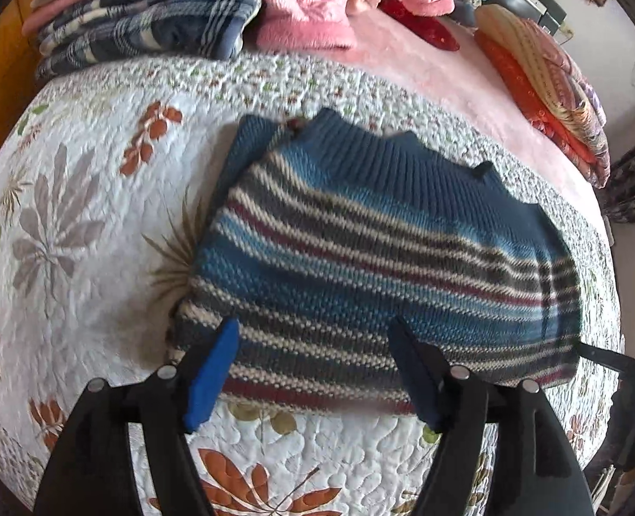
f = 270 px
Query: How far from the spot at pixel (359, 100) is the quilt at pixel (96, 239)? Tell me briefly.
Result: Best guess: 32.4 centimetres.
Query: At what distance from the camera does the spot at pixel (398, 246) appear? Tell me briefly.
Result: Depth: 20.6 centimetres.
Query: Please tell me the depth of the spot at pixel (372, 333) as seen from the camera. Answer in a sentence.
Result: It's roughly 17.8 centimetres from the lens.
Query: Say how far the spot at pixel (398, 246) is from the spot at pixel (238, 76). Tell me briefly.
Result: About 27.0 centimetres apart.
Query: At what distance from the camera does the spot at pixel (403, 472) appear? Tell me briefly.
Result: Maybe 17.7 centimetres.
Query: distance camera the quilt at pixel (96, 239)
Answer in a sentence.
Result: It's 17.3 centimetres away.
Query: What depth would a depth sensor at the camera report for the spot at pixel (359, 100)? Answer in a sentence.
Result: It's roughly 28.4 centimetres from the lens.
